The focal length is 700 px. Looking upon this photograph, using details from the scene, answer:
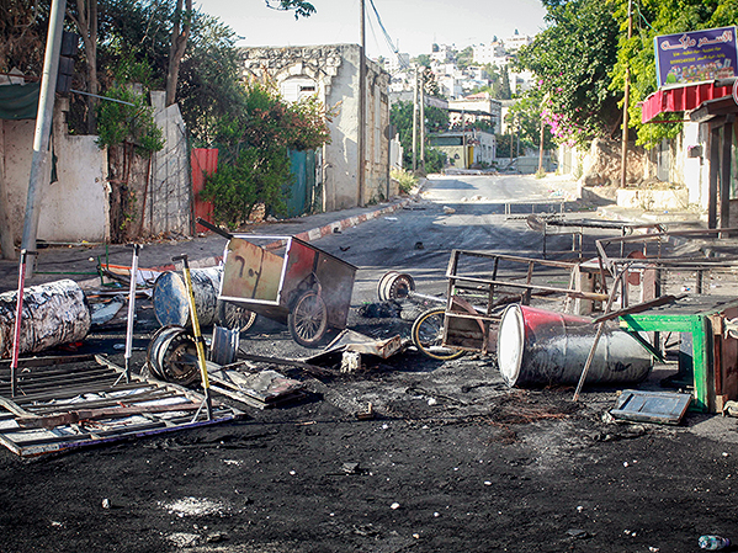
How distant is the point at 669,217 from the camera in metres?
19.1

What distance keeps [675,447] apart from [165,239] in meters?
12.9

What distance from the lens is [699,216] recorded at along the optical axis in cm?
1877

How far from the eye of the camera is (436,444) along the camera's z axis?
4601mm

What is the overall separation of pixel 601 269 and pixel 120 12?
14.4 meters

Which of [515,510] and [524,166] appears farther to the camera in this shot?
[524,166]

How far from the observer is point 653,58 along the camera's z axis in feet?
68.9

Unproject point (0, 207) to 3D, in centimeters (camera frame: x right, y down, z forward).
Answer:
(-603, -113, 1158)

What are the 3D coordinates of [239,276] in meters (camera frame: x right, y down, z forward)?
(-1.34, 0.00, 7.33)

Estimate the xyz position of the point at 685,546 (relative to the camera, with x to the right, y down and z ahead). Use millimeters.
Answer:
(1436, 1224, 3185)

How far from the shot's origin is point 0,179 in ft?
37.8

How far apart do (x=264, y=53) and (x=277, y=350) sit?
23454 millimetres

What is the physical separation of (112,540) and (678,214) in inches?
768

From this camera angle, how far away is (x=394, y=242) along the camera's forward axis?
55.6 feet

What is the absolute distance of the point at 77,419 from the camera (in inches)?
185

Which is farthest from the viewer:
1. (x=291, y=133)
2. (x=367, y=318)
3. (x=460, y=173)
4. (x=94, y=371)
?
(x=460, y=173)

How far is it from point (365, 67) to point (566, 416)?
80.6ft

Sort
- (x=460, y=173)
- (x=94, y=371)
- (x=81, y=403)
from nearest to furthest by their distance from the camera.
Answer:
1. (x=81, y=403)
2. (x=94, y=371)
3. (x=460, y=173)

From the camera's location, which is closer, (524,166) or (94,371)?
(94,371)

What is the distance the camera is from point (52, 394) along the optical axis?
544 centimetres

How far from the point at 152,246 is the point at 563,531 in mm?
12455

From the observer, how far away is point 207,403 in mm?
4875

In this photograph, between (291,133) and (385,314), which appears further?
(291,133)
